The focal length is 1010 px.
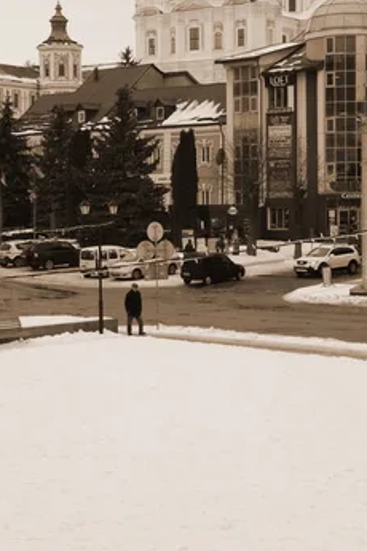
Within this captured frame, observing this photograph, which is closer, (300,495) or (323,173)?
(300,495)

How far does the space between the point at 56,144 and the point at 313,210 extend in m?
19.3

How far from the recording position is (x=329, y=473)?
1261 centimetres

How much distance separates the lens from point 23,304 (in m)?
36.7

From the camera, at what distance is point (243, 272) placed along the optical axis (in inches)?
1796

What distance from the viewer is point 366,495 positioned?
11740 millimetres

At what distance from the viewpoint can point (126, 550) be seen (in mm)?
10030

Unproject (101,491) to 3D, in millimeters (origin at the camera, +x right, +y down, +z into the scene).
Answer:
(-958, 2507, 11918)

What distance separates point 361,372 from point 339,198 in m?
46.1

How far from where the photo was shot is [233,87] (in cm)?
7078

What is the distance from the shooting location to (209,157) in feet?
252

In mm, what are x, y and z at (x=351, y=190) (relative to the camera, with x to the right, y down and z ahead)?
(10706, -5383, 64410)

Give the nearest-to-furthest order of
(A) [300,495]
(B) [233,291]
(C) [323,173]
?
(A) [300,495]
(B) [233,291]
(C) [323,173]

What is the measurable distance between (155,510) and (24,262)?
140 feet

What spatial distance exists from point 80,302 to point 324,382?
777 inches

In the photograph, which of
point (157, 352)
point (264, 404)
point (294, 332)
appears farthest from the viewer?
point (294, 332)

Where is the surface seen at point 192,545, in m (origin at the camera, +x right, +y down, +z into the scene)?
(0.09, 2.67, 10.16)

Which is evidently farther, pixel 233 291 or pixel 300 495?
pixel 233 291

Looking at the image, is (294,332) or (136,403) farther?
(294,332)

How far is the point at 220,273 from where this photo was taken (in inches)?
1742

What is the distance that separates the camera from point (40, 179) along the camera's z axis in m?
71.9

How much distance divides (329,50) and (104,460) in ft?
180

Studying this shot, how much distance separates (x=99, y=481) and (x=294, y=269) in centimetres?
3517
